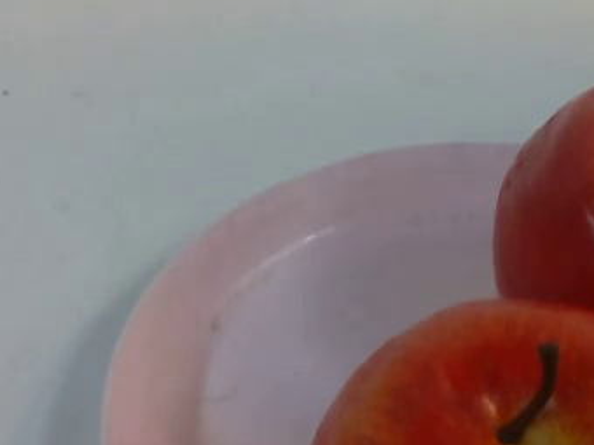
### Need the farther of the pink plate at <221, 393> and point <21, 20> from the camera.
My answer is point <21, 20>.

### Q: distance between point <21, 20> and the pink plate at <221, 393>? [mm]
Somewhere around 227 millimeters.

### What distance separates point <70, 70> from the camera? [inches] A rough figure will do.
Approximately 16 inches.

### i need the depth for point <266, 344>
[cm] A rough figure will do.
Approximately 30 centimeters.

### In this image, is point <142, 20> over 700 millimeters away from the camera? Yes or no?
No.

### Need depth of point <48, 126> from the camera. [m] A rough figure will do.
About 0.39 meters.

